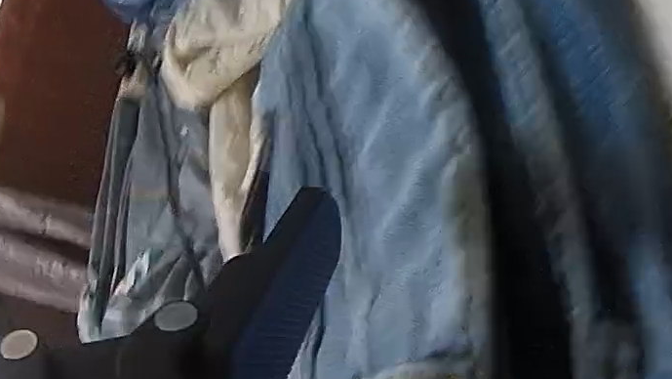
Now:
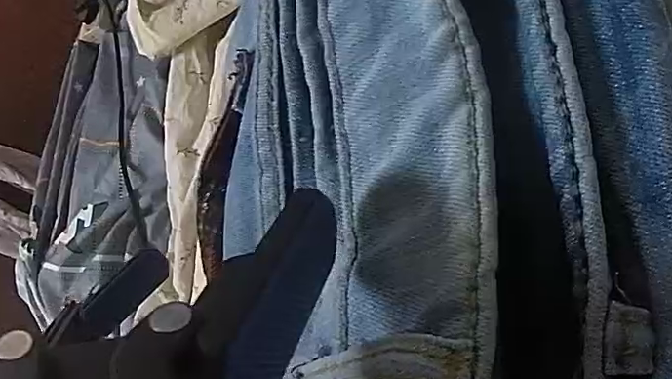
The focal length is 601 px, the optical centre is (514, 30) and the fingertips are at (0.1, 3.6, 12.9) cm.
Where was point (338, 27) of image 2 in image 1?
[344, 92]
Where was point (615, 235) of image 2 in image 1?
[598, 264]
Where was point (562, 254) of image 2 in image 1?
[550, 285]
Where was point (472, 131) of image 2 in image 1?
[464, 179]
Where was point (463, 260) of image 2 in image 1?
[463, 293]
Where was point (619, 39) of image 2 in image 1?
[592, 83]
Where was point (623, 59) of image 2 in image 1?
[596, 101]
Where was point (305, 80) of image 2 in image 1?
[318, 143]
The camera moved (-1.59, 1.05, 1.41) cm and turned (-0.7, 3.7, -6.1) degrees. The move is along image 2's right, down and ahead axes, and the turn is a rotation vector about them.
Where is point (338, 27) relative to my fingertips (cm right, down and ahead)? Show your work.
Same point in image 1: (344, 92)
Lens distortion: small
Without the rotation = (344, 92) rotated by (0.7, -3.7, 6.1) degrees = (296, 65)
Shift in x = 296 − 338 = -42 px
Pixels from centre = 296 − 514 = -218 px
Depth = (focal length × move right − pixels from centre × move ahead) / shift = (601 × (-1.59) − (-218) × 1.41) / (-42) = (-955.59 − (-307.38)) / (-42) = -648.21 / (-42) = 15.4 cm
Right of the camera ≈ -4.7 cm
Down from the camera ≈ -0.1 cm
Offset = (right, down, depth) − fingertips = (-4.7, -0.1, 15.4) − (0.1, 3.6, 12.9) = (-4.8, -3.7, 2.5) cm
Between the fingers? no
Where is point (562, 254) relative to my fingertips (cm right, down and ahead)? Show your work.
Same point in image 1: (550, 285)
Lens distortion: significant, but it mostly cancels in the depth
Without the rotation = (550, 285) rotated by (0.7, -3.7, 6.1) degrees = (484, 277)
Shift in x = 484 − 562 = -78 px
Pixels from centre = 484 − 514 = -30 px
Depth = (focal length × move right − pixels from centre × move ahead) / shift = (601 × (-1.59) − (-30) × 1.41) / (-78) = (-955.59 − (-42.3)) / (-78) = -913.29 / (-78) = 11.7 cm
Right of the camera ≈ 1.0 cm
Down from the camera ≈ 4.6 cm
Offset = (right, down, depth) − fingertips = (1.0, 4.6, 11.7) − (0.1, 3.6, 12.9) = (0.9, 1.0, -1.2) cm
Between the fingers? yes
